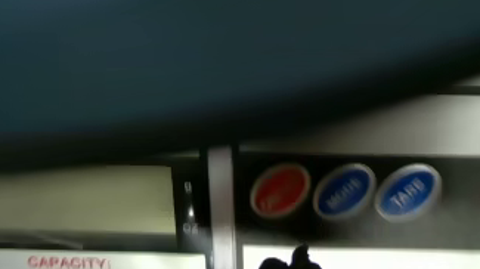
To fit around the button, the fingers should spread 15 millimeters.
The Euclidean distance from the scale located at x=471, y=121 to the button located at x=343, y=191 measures 31 millimeters.
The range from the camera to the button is 107 millimeters.
